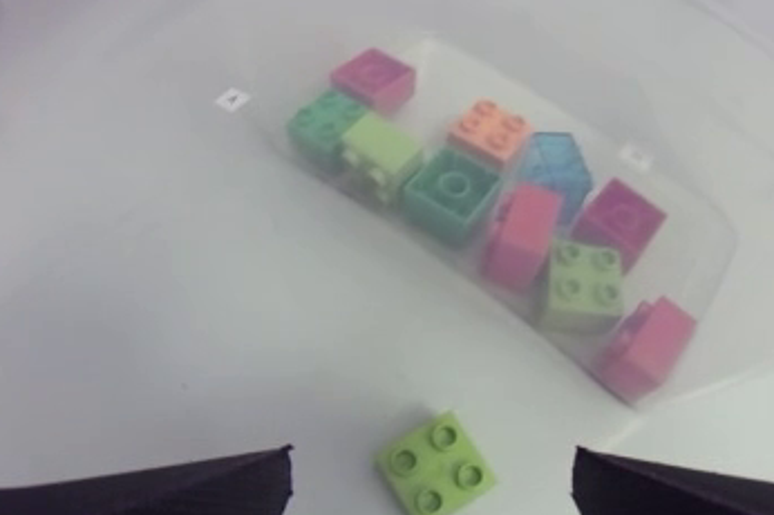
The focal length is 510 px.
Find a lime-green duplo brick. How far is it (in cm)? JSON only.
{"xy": [439, 466], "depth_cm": 16.9}
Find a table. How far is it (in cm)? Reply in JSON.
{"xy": [79, 289], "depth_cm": 20.2}
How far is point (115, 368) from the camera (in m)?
0.189
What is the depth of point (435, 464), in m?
0.169
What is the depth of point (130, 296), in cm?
20.3
